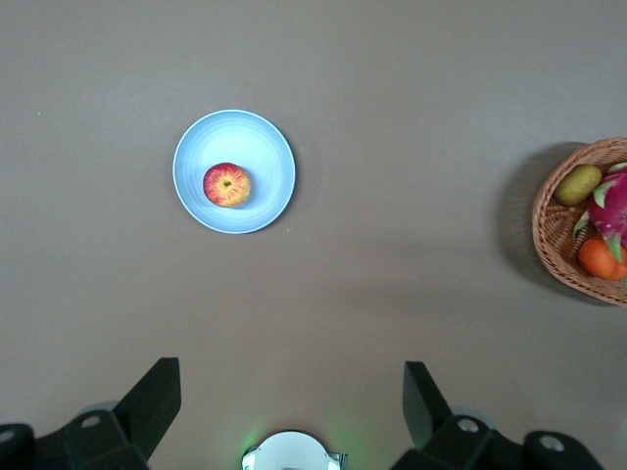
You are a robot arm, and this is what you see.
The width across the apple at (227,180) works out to 71 mm.
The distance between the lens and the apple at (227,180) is 578 mm.
